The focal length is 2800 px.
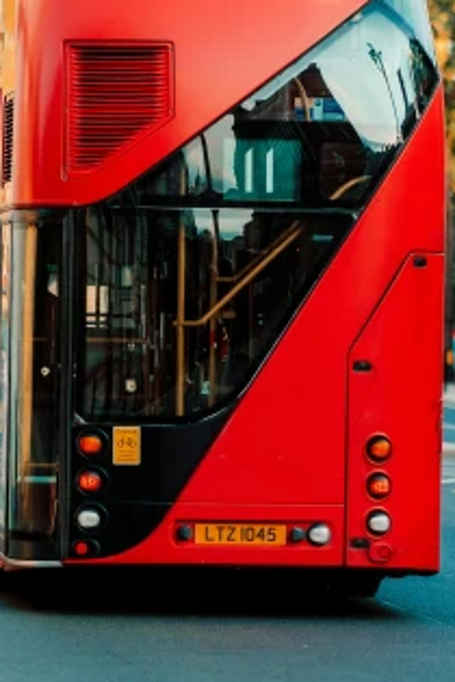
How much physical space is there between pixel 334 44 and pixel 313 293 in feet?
4.60

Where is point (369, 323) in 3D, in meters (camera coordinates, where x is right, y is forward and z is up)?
(0.79, 15.66, 0.10)

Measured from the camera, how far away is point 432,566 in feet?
52.2

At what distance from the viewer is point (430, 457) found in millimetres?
15812

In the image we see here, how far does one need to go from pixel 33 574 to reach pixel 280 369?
10.9 ft

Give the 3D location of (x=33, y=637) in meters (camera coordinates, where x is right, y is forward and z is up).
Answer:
(-1.02, 14.74, -1.57)

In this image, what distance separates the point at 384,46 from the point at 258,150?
0.93 metres

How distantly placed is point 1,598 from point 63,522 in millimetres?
1576

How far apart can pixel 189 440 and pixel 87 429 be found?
568mm

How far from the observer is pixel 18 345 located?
15555 millimetres

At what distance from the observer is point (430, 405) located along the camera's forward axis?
15.7 metres

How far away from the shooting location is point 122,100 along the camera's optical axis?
15.5 m

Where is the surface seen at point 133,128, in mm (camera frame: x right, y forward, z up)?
(-524, 15525, 1180)

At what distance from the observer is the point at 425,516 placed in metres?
15.8

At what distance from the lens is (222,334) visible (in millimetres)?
15590

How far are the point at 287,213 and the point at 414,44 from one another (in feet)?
4.05

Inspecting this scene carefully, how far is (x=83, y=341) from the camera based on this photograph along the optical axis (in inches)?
608

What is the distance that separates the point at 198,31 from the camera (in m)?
15.5
